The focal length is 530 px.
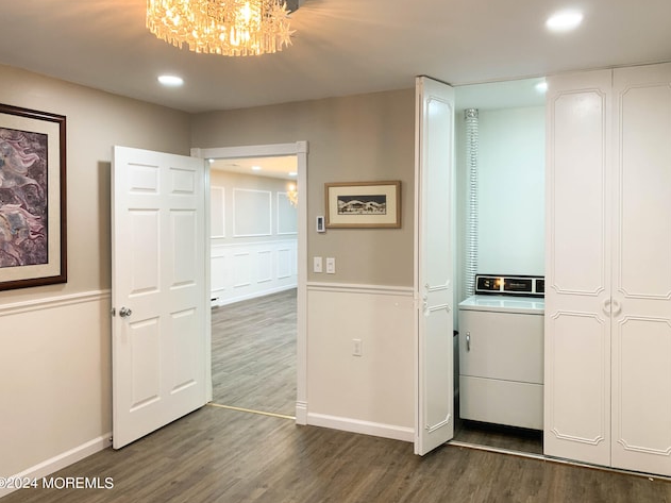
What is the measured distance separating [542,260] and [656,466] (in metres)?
1.67

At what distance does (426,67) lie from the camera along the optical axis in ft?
10.3

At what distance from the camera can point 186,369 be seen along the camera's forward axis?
421 cm

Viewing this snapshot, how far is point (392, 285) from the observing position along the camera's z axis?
375 centimetres

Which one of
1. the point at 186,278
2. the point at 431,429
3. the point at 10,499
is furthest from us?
the point at 186,278

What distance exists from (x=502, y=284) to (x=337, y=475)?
6.56 ft

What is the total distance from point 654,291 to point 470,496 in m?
1.59

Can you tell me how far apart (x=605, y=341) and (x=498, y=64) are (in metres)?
1.78

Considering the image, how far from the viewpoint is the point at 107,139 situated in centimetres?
367

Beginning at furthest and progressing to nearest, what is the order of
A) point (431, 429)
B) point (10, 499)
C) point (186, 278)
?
point (186, 278) → point (431, 429) → point (10, 499)

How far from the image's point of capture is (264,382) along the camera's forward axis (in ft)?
16.6

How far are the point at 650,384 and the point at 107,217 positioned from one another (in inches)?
142

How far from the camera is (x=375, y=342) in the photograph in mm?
3822

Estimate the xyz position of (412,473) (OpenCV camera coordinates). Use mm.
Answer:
(466, 1353, 3231)

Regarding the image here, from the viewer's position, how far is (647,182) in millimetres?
3118

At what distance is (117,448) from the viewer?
11.8 ft

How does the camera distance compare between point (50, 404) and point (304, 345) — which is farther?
point (304, 345)

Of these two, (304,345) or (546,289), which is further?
(304,345)

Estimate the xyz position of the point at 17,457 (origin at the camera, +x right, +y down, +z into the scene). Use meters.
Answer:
(-1.85, 1.20, 3.08)

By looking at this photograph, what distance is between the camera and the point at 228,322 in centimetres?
800

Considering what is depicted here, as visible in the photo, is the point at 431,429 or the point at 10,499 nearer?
the point at 10,499

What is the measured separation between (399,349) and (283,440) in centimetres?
104

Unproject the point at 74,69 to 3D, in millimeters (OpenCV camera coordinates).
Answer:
(-1538, -1073, 3125)
